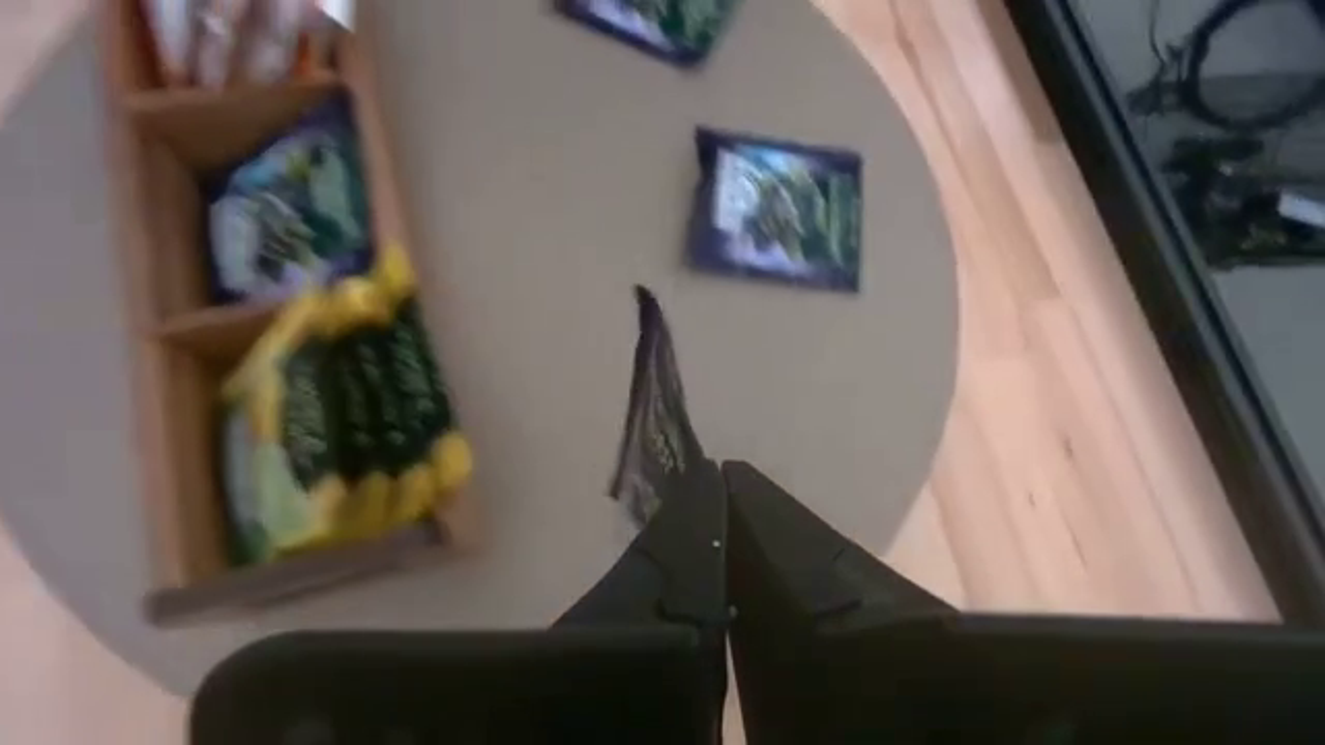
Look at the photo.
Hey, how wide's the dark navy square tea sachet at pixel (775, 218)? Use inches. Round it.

3in

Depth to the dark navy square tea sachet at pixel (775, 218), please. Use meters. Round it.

0.28m

